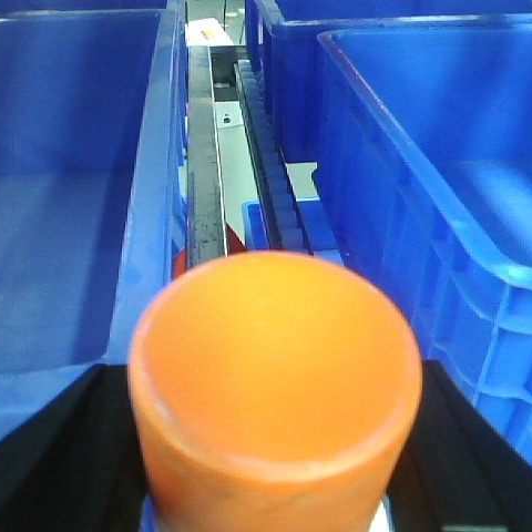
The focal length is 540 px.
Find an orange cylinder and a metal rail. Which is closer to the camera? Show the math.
Orange cylinder: at (276, 377), depth ≈ 8.2 cm
Metal rail: at (205, 188), depth ≈ 54.3 cm
Depths: 8.2 < 54.3
Answer: orange cylinder
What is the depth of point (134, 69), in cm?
52.7
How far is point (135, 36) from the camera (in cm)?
51.0
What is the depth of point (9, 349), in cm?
38.9
